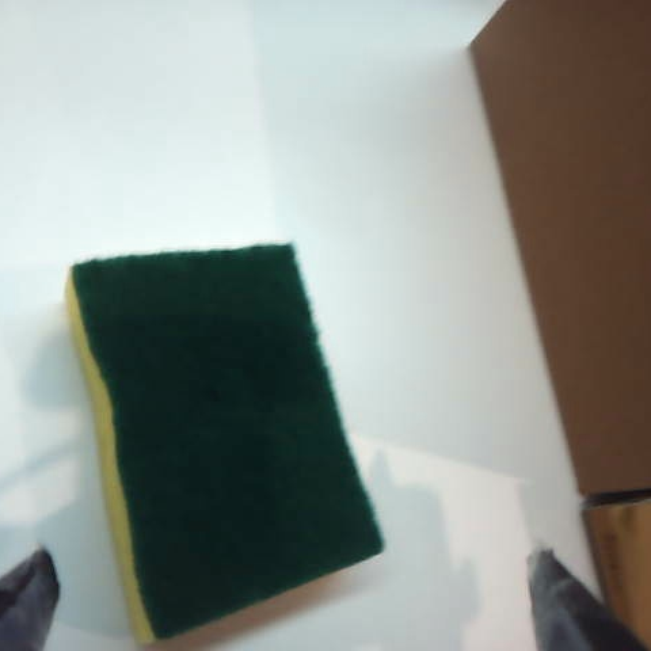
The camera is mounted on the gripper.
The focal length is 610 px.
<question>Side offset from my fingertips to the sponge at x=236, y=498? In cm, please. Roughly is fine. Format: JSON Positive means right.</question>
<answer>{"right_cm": -2}</answer>
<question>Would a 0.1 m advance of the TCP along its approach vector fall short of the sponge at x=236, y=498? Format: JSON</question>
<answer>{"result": false}</answer>
